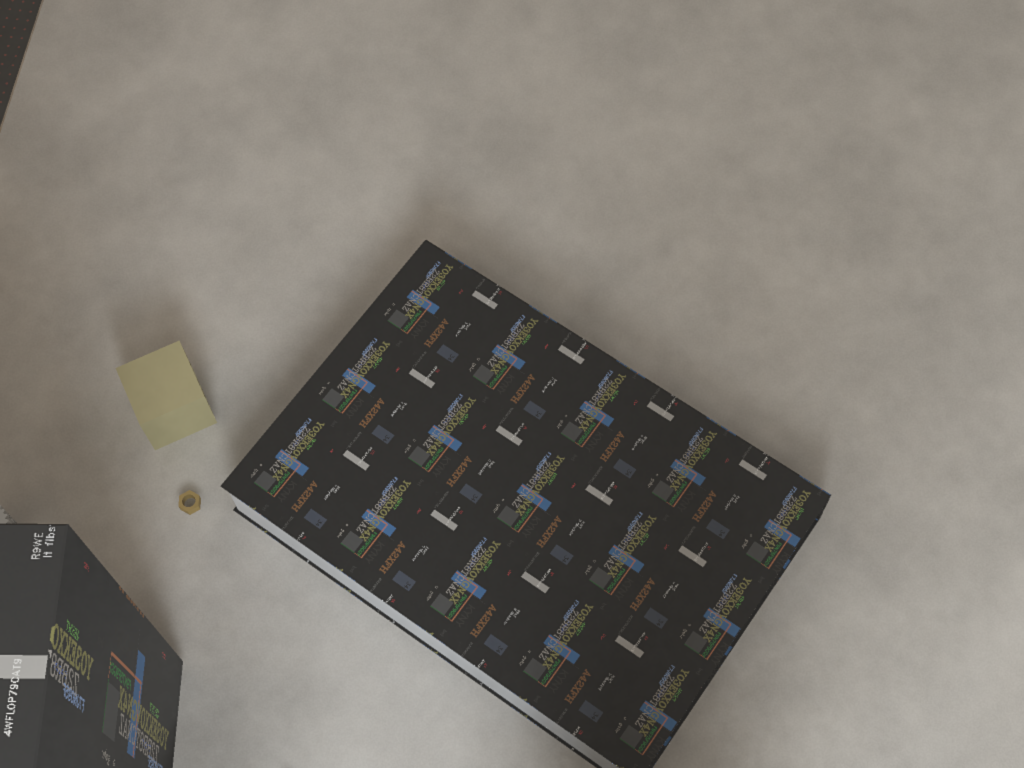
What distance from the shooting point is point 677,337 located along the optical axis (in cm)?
80.4

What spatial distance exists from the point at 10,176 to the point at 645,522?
388 mm

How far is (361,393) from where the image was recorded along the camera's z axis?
0.758 meters

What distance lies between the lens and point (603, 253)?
82.4 cm

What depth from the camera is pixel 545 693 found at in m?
0.699

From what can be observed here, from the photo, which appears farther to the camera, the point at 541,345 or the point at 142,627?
the point at 541,345

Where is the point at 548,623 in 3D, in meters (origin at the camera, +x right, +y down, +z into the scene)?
(0.016, 0.106, 0.711)

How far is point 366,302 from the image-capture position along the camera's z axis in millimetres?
815

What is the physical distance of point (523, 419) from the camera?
2.463ft

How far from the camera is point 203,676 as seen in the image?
739 millimetres

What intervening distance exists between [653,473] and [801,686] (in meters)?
0.118

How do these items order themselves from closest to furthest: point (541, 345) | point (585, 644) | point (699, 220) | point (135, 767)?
point (135, 767) → point (585, 644) → point (541, 345) → point (699, 220)

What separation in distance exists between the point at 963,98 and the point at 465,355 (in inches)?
12.29

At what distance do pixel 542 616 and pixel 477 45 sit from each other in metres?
0.334

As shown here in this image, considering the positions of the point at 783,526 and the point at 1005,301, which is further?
the point at 1005,301

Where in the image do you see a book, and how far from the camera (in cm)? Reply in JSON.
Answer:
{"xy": [528, 508], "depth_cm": 73.3}

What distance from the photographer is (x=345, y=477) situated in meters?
0.741

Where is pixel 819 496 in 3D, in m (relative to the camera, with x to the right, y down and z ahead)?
(0.140, 0.051, 0.733)
